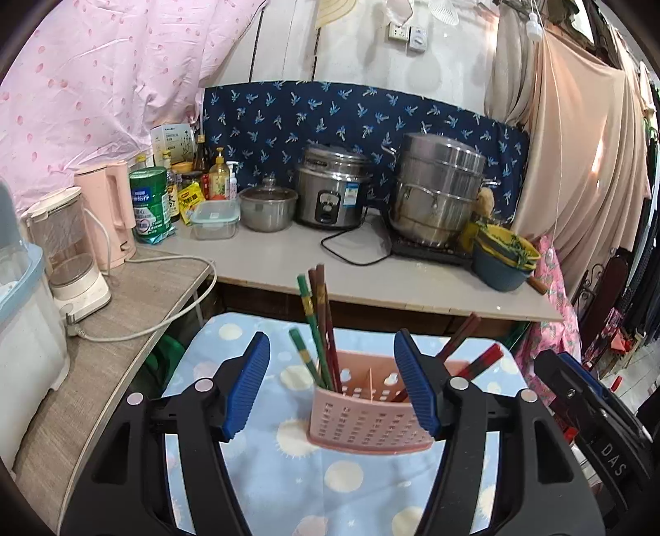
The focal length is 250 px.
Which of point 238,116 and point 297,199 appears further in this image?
point 238,116

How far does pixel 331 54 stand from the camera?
2.645ft

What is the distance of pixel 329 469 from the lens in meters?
0.254

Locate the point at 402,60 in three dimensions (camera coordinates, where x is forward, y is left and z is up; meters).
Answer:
(0.797, -0.313, 0.901)

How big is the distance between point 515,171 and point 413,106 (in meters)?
0.514

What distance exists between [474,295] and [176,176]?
1042 mm

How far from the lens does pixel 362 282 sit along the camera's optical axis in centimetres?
60.0

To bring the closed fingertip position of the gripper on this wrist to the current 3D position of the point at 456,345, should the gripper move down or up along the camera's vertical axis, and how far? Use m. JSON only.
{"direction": "down", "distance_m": 0.051}

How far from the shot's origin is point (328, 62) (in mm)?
827

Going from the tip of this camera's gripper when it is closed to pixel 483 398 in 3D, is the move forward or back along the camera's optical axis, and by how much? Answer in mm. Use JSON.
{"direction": "back", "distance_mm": 67}

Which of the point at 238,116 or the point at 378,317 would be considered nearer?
the point at 378,317

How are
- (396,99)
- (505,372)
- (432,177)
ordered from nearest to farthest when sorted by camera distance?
1. (505,372)
2. (432,177)
3. (396,99)

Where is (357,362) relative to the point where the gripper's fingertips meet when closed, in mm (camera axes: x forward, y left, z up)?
(143, -30, -73)

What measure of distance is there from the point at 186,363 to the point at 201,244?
38.3 centimetres

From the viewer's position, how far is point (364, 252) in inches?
28.78

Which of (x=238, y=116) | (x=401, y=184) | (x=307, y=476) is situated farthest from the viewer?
(x=238, y=116)

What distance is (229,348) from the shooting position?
41.6cm

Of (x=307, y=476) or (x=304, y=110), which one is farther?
(x=304, y=110)

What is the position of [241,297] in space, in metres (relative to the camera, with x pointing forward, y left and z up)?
(0.666, 0.244, -0.083)

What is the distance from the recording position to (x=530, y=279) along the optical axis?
2.375 ft

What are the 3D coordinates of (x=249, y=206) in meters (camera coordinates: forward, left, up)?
(0.723, 0.243, 0.184)

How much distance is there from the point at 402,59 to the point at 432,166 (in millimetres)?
662

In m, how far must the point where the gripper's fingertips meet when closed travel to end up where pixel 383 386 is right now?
0.211

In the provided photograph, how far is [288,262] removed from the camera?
0.630m

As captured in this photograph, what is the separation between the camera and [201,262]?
525mm

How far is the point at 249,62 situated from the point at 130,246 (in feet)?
3.097

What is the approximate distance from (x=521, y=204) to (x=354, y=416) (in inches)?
42.36
